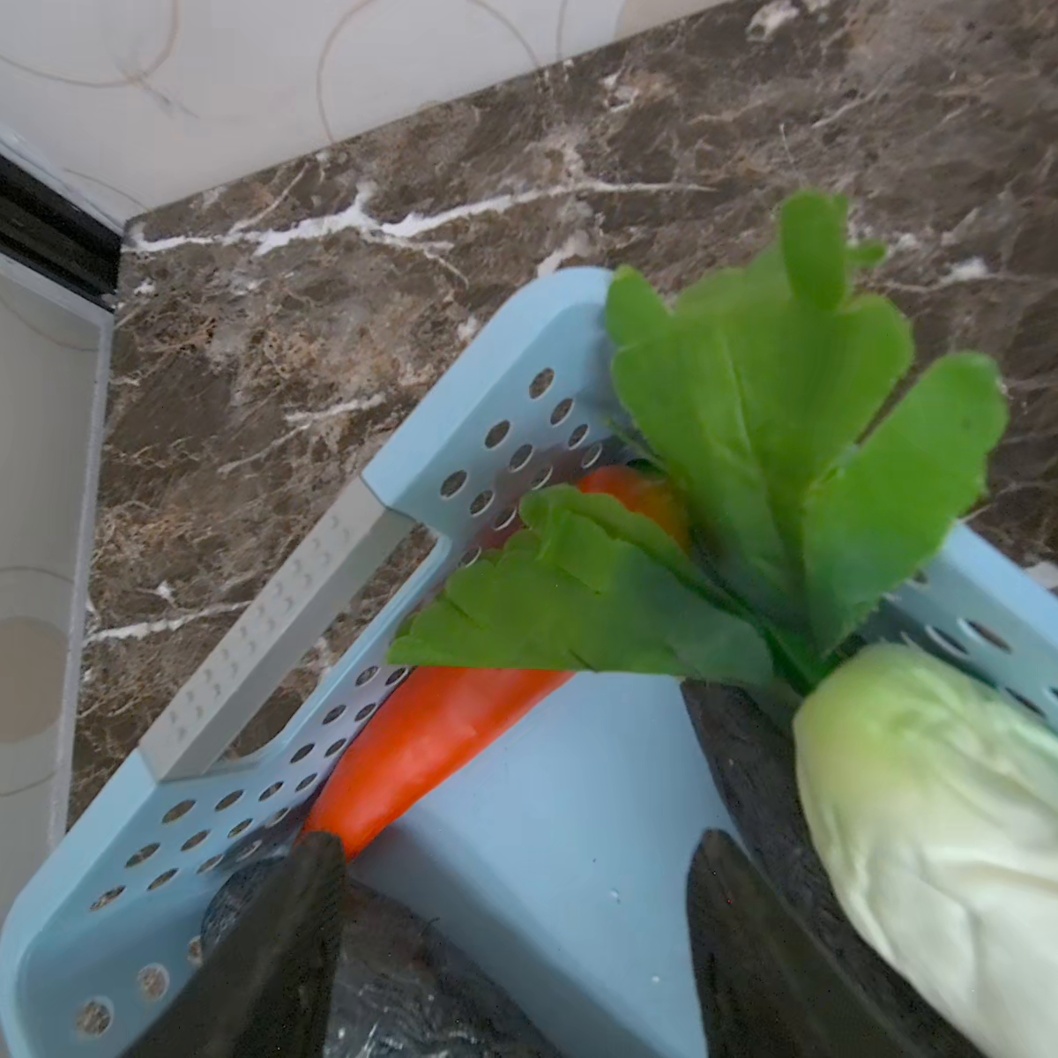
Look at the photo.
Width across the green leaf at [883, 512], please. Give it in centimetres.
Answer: Roughly 1.9 centimetres
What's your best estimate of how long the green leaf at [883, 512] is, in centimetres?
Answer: Roughly 4.2 centimetres
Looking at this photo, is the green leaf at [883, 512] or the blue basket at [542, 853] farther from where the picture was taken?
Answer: The blue basket
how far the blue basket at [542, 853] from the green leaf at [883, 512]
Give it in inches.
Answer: Roughly 5.5 inches
